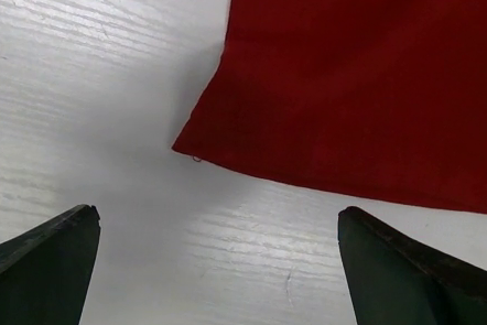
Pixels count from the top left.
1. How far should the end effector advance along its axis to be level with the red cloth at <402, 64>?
Roughly 7.9 centimetres.
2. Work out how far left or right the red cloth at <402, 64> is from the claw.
Should be 8.3 centimetres to the right.
